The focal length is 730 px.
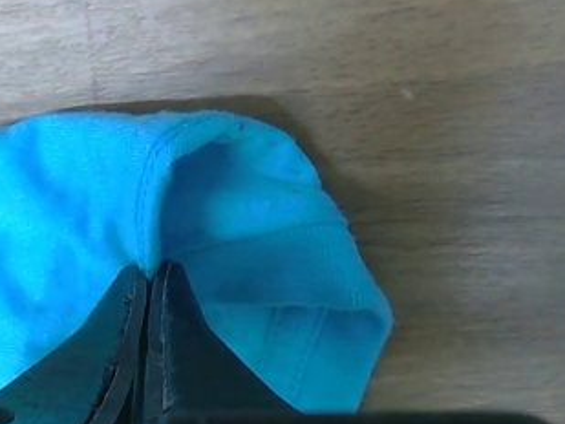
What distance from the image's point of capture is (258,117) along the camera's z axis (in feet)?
0.48

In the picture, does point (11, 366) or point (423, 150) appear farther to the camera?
point (11, 366)

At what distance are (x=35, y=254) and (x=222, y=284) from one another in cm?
4.3

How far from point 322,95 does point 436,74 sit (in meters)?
0.02

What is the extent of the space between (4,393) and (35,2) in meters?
0.10

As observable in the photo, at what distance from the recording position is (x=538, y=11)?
0.436 feet

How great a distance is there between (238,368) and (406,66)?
7.2 centimetres

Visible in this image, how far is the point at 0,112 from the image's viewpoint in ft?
0.51

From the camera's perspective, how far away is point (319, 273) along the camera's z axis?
145 mm

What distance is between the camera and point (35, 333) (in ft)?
0.53

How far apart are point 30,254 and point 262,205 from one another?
55 millimetres

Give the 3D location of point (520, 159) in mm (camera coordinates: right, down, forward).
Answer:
(44, -10, 141)

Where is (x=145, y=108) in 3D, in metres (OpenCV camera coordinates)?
(-0.029, -0.022, 0.150)

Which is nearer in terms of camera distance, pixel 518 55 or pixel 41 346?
pixel 518 55

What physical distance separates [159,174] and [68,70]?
3.4cm

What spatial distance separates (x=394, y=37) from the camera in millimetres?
138

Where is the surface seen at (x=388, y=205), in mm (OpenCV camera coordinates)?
(21, -1, 148)

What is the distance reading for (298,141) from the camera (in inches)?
5.77

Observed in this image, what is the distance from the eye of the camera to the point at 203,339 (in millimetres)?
102

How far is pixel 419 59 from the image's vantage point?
13.8 cm
